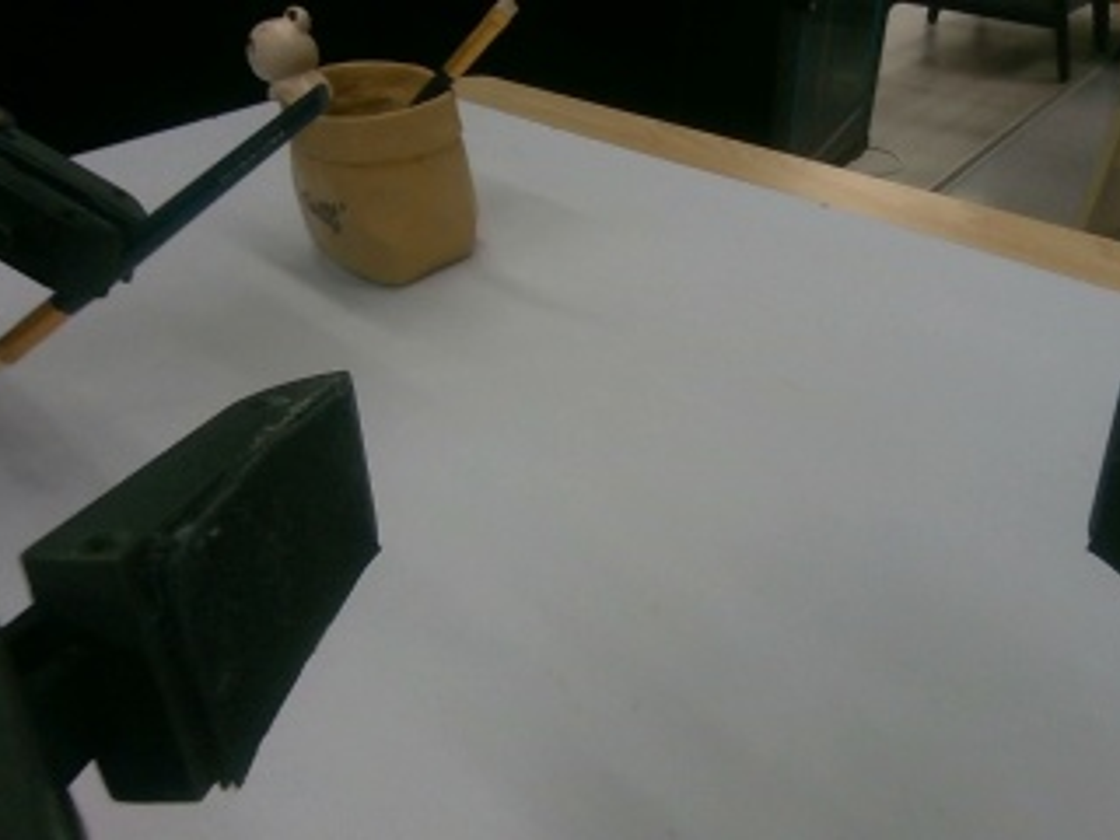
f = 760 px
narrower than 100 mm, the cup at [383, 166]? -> Yes.
